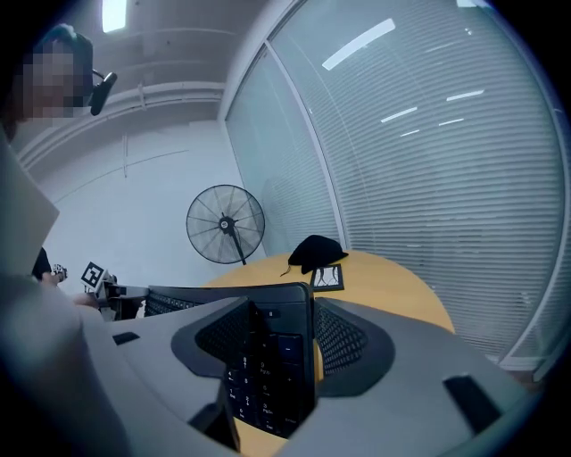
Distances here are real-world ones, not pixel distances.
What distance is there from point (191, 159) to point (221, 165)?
389 mm

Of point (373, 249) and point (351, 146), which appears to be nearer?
point (351, 146)

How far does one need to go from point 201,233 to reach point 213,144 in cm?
120.8

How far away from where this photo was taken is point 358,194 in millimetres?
597

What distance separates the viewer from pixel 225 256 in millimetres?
1271

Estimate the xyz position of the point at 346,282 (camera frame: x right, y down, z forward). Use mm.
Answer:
(197, 172, 398)

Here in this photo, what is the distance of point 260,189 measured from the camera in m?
1.267

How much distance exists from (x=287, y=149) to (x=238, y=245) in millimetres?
991

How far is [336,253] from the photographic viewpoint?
1.839 ft

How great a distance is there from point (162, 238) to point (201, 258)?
0.488 m

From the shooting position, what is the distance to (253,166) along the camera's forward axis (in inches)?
47.78

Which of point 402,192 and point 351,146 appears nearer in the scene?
point 402,192

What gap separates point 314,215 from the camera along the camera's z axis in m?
0.859

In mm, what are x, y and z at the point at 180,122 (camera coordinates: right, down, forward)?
(-1411, -1434, 1244)

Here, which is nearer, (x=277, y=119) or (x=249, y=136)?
(x=277, y=119)

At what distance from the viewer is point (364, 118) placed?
0.431 m

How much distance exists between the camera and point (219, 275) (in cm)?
148.2

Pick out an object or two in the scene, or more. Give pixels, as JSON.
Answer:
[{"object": "keyboard", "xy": [267, 375]}]
